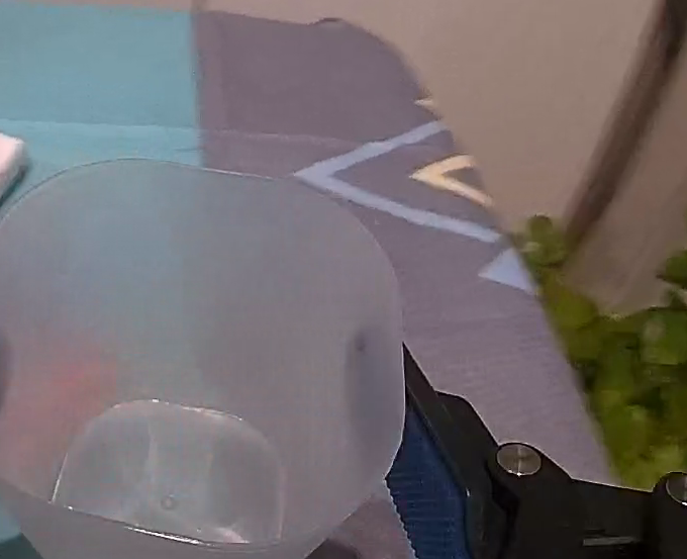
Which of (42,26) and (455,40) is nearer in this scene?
(42,26)

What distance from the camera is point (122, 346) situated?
0.428 ft

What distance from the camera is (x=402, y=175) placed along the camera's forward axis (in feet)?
1.093

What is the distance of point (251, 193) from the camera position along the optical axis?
118mm

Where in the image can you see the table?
[81,78]

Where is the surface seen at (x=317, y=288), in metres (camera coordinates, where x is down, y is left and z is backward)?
(0.002, 0.005, -0.124)

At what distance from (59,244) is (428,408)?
7.3 cm

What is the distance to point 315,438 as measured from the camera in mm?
137

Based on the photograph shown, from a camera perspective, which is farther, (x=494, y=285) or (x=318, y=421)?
(x=494, y=285)

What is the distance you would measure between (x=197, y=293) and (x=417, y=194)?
21.2 centimetres

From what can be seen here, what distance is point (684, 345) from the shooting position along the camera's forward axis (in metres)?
0.393

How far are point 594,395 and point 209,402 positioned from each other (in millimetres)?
323

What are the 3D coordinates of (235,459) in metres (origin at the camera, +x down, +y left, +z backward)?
(0.045, 0.025, -0.149)

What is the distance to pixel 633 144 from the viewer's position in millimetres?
788

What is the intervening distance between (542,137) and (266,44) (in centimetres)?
46.0

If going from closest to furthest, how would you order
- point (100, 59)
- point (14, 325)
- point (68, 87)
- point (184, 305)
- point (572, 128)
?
point (14, 325) < point (184, 305) < point (68, 87) < point (100, 59) < point (572, 128)

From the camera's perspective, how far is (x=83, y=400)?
0.432 feet

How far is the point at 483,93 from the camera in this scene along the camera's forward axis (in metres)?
0.703

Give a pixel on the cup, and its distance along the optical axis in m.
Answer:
(172,391), 0.145 m
